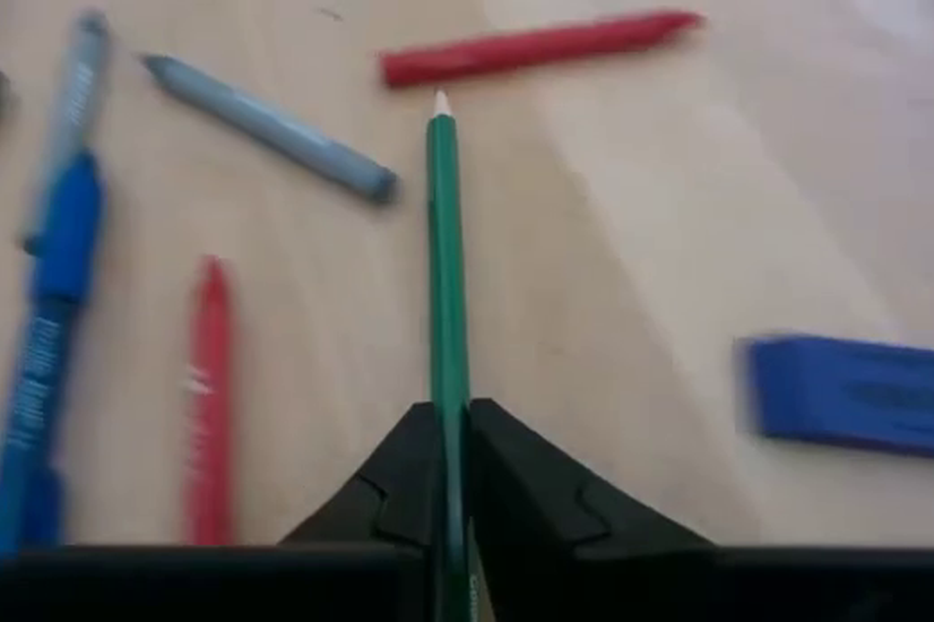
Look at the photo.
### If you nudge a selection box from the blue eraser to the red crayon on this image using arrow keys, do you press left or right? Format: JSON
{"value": "left"}

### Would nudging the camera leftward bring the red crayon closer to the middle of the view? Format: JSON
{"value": "yes"}

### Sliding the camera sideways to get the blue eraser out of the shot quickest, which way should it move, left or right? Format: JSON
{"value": "left"}

